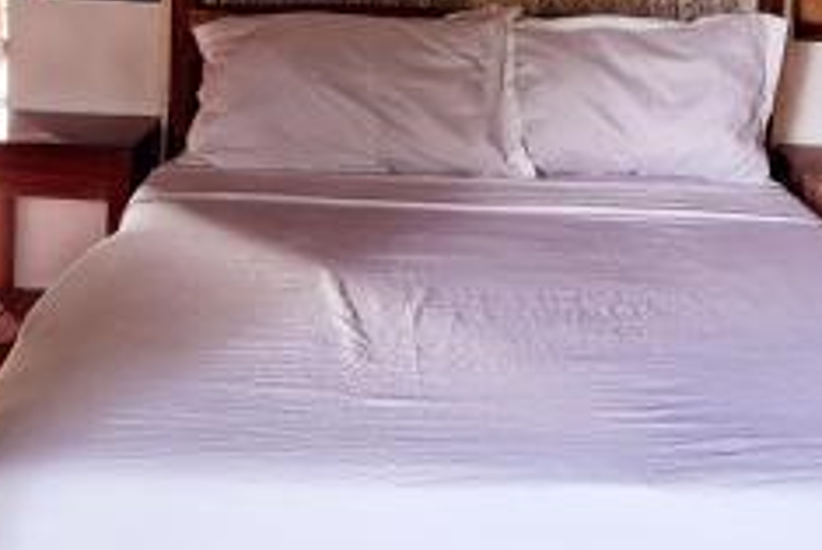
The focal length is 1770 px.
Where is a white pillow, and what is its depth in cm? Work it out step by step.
Pixel: (358, 96)
Opposite edges: (201, 89), (512, 99)
Apparent size = √((512 - 201)² + (99 - 89)²) = 311 px
True size ≈ 70.3 cm
Depth = focal length · true size / apparent size = 1770 · 70.3 / 311 = 400.1 cm
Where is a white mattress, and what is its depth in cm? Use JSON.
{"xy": [505, 443], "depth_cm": 264.0}
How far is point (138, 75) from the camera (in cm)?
430.8
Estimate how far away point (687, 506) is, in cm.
256.4
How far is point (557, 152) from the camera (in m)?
4.066
